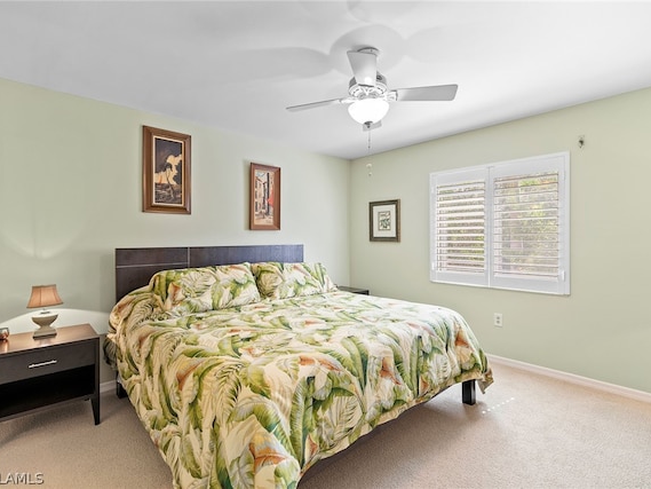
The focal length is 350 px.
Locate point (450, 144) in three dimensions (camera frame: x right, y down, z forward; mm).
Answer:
(1416, -1130, 3957)

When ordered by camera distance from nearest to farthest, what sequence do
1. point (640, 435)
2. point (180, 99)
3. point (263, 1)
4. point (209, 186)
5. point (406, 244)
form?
point (263, 1) < point (640, 435) < point (180, 99) < point (209, 186) < point (406, 244)

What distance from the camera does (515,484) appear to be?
1.84 m

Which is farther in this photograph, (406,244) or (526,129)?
(406,244)

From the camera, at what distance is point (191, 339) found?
2.03 meters

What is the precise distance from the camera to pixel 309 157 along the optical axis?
4.58 m

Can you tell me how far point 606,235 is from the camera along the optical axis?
2.92 m

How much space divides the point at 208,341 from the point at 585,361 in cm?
317

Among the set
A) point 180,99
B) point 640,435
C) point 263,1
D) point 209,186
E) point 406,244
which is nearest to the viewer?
point 263,1

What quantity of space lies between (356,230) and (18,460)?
401 centimetres

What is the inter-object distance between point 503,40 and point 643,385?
9.32 feet

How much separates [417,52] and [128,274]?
9.24ft

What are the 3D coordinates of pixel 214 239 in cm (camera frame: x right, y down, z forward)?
(-115, -5, 365)

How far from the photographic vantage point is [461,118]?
3364 millimetres

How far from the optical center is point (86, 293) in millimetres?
2884

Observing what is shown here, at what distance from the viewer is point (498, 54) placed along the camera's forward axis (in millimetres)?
2211

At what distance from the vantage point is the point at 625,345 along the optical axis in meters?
2.85

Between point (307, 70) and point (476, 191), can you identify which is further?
point (476, 191)

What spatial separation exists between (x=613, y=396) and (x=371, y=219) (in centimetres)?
308

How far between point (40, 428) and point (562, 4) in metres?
4.04

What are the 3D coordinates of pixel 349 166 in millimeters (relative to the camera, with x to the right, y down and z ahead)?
(352, -1136, 5103)

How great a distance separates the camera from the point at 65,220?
9.13 feet

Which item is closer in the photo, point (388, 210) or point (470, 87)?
point (470, 87)
